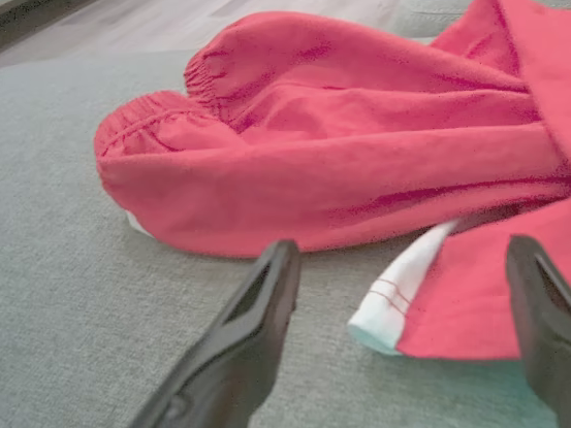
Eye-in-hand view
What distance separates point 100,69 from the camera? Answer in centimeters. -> 46.7 centimeters
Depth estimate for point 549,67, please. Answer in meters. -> 0.161 meters
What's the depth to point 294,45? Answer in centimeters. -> 24.1 centimeters
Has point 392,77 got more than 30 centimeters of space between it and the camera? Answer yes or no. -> no
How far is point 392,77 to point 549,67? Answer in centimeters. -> 6.7 centimeters
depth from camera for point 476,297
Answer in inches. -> 5.4 inches
